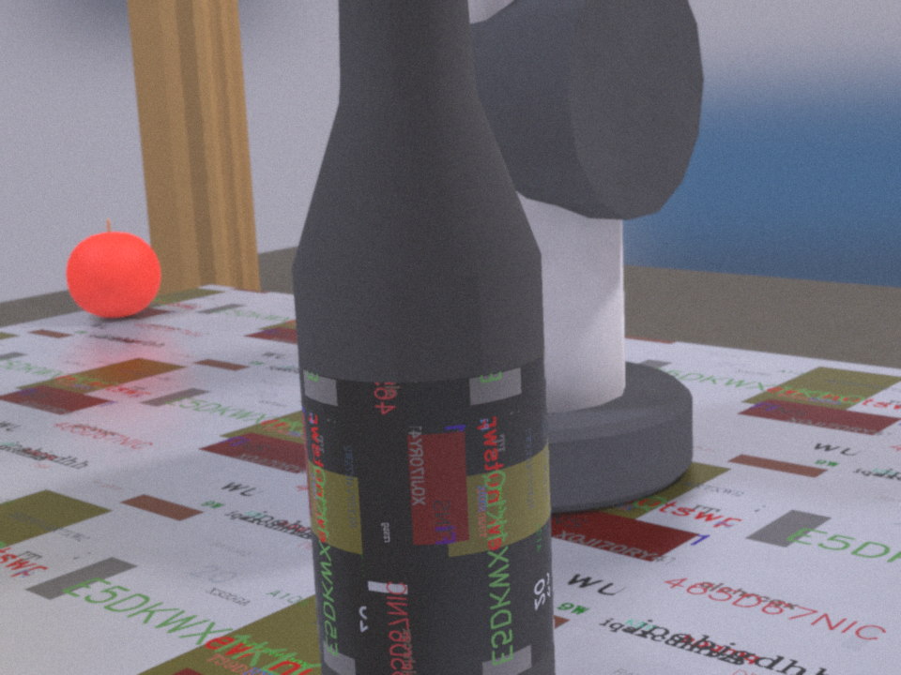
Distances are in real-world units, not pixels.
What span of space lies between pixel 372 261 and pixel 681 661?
18.7cm

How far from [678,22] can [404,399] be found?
317 mm

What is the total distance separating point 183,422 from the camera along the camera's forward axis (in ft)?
2.34

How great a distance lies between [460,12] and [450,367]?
81mm

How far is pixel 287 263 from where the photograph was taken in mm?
6451

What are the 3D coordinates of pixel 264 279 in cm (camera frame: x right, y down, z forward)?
(-83.3, -25.8, 602.6)

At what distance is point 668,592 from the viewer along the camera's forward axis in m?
0.47

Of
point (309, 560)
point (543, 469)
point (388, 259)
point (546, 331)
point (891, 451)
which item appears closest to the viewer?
point (388, 259)

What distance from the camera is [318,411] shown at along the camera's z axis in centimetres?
31.4

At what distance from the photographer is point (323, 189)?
31.0 centimetres

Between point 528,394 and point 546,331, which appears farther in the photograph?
point 546,331

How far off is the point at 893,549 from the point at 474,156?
0.27 metres

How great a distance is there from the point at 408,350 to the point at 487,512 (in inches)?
1.70

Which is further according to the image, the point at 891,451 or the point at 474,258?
the point at 891,451

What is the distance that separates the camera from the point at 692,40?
0.57 m

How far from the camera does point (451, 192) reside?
0.30 metres

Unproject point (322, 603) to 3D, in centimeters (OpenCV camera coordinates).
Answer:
(-3.1, 6.5, 33.0)

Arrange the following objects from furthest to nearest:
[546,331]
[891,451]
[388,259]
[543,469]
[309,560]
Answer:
[891,451]
[546,331]
[309,560]
[543,469]
[388,259]

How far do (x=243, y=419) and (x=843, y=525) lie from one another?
12.84 inches

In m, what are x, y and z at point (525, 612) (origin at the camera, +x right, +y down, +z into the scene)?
(0.018, 0.066, 0.322)

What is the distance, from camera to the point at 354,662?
0.32 m

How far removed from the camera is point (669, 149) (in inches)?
22.31

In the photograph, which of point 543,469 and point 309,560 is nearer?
point 543,469
